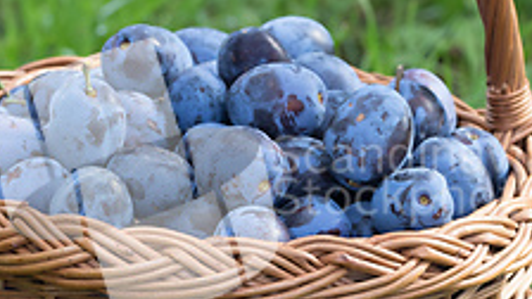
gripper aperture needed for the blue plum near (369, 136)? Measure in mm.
35 mm
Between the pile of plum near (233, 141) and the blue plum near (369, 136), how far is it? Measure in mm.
58 mm
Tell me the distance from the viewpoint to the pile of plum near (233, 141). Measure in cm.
75.1 cm
